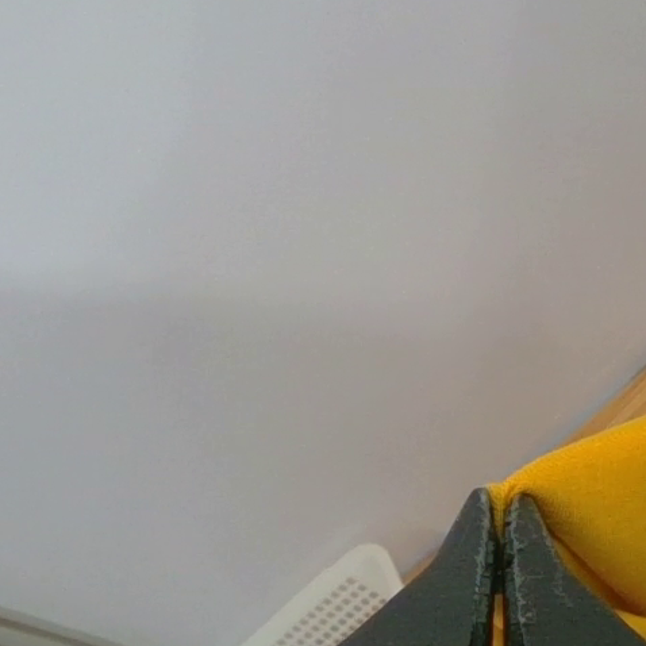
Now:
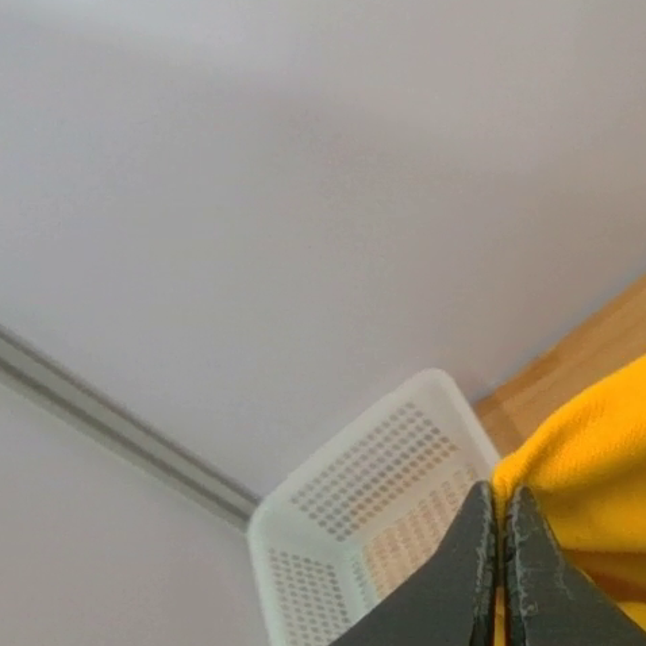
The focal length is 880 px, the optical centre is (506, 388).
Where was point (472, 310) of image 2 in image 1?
[413, 467]
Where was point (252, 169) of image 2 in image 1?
[131, 375]
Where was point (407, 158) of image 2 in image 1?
[312, 337]
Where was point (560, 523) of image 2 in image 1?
moved
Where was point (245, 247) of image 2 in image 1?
[139, 450]
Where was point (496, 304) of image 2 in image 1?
[440, 458]
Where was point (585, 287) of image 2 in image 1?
[541, 426]
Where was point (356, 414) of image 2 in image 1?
[297, 581]
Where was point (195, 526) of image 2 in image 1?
out of view
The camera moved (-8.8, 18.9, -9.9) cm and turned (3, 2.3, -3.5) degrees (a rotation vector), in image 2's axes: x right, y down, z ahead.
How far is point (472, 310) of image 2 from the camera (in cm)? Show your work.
In image 1: (413, 467)
Lens distortion: small
With the camera's turn undone = (413, 467) rotated by (-3, -2.3, 3.5) degrees = (370, 507)
Disparity in y = 507 - 310 = 197 px
Pixels from centre = 507 - 388 = 119 px
Depth = (focal length × move down - pixels from centre × move ahead) / disparity = (880 × 18.9 - 119 × (-9.9)) / 197 = (16632 - (-1178.1)) / 197 = 17810.1 / 197 = 90.4 cm
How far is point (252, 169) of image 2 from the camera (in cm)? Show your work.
In image 1: (131, 375)
Lens distortion: small
With the camera's turn undone = (131, 375) rotated by (-3, -2.3, 3.5) degrees = (89, 397)
Disparity in y = 397 - 169 = 228 px
Pixels from centre = 397 - 388 = 9 px
Depth = (focal length × move down - pixels from centre × move ahead) / disparity = (880 × 18.9 - 9 × (-9.9)) / 228 = (16632 - (-89.1)) / 228 = 16721.1 / 228 = 73.3 cm
